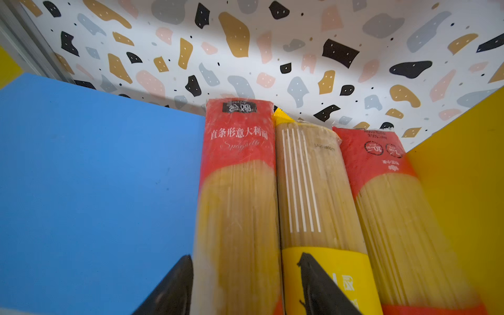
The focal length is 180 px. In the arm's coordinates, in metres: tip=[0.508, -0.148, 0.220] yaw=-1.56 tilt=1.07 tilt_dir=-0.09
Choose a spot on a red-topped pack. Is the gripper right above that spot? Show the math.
Red-topped pack: pixel (239, 139)
Where the gripper would land: (241, 272)
Offset right in the picture ≈ -0.003 m
Offset up in the picture ≈ 0.105 m
Picture right, in the arm's axes = (cos(yaw), sin(yaw)) = (cos(-1.56), sin(-1.56)) = (0.011, -1.000)
Picture up, in the arm's axes = (-sin(yaw), cos(yaw)) = (1.000, 0.011)
Move = offset right × picture right + offset up × picture up = -0.003 × (0.011, -1.000) + 0.105 × (1.000, 0.011) = (0.105, 0.004) m
New position = tip + move = (0.508, -0.148) + (0.105, 0.004) = (0.613, -0.144) m
Distance to move = √(0.105² + 0.004²) = 0.105 m
Lined up (within 0.02 m)? 0.105 ≥ 0.02, so no
